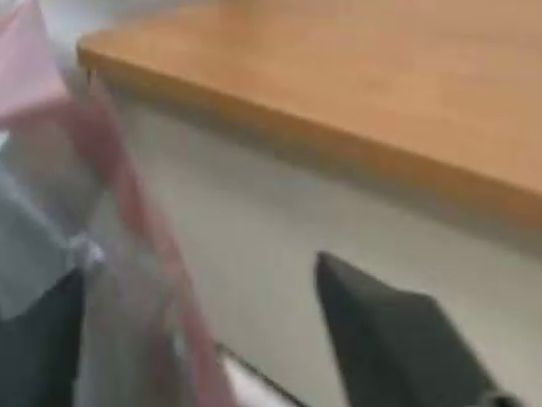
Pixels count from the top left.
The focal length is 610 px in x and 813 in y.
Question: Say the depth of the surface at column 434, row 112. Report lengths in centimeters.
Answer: roughly 35.0 centimeters

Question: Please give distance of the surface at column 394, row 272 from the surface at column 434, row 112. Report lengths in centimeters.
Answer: roughly 6.9 centimeters

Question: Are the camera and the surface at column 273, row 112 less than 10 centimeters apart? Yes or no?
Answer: no

